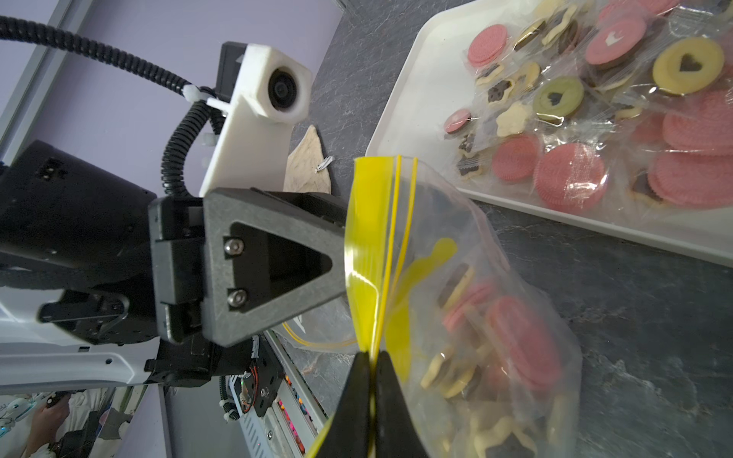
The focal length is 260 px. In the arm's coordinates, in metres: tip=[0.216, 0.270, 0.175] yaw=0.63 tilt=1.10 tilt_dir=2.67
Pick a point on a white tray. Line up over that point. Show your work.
White tray: at (433, 86)
Going straight down, the gripper lands at: (504, 364)
Gap right in the image ~ -0.020 m
Gap up in the image ~ 0.309 m
Image right, in the arm's axes = (cos(yaw), sin(yaw)) = (cos(0.63), sin(0.63)) = (0.808, 0.589)
Image up, in the arm's axes = (-sin(yaw), cos(yaw)) = (-0.589, 0.808)
Move = gap right * image right + gap up * image up = -0.020 * (0.808, 0.589) + 0.309 * (-0.589, 0.808) = (-0.198, 0.238) m
Target = tip + move = (0.216, 0.270) + (-0.198, 0.238) = (0.018, 0.508) m
Distance to move = sqrt((-0.198)**2 + 0.238**2) = 0.310 m
Lined up before the move (within 0.02 m)? 0.310 >= 0.02, so no
